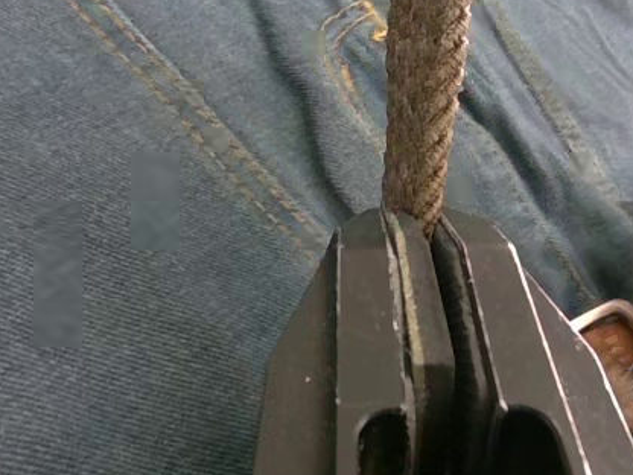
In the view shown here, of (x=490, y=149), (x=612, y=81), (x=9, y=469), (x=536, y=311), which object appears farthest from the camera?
(x=612, y=81)

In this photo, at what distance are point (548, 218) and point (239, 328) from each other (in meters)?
0.12

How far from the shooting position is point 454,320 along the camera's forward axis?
2.61 inches

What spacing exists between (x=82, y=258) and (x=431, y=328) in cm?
9.7

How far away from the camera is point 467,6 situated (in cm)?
7.9

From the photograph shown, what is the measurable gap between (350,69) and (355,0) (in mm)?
33

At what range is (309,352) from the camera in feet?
0.21

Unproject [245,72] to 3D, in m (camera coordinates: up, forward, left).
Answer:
(0.048, 0.178, 0.021)

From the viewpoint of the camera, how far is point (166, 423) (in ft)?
0.42

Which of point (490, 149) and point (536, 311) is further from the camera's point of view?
point (490, 149)

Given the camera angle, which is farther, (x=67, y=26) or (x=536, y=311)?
(x=67, y=26)

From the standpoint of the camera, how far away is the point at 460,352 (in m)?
0.06

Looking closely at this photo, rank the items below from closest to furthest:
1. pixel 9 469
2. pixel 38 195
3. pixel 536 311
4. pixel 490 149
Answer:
pixel 536 311, pixel 9 469, pixel 38 195, pixel 490 149

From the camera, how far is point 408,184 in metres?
0.09

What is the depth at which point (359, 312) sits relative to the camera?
6.4 centimetres

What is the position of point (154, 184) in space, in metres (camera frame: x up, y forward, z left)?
(0.013, 0.152, 0.040)

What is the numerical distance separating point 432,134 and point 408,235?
15 millimetres

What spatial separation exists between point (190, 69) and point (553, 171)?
127mm

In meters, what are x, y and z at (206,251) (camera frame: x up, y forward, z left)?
(-0.003, 0.149, 0.027)

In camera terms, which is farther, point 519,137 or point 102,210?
point 519,137

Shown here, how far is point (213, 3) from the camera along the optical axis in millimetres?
185

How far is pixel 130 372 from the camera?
0.13 m
